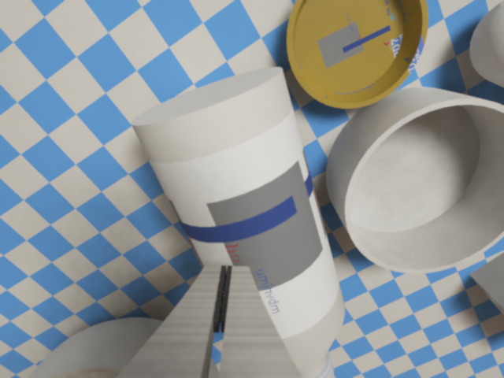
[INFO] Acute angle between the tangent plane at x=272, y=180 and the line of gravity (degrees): 61
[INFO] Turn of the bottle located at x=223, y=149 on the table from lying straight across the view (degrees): 72
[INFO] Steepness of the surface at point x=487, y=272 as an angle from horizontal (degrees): 90
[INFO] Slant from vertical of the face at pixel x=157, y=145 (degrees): 52
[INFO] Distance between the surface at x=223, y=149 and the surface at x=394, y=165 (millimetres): 116
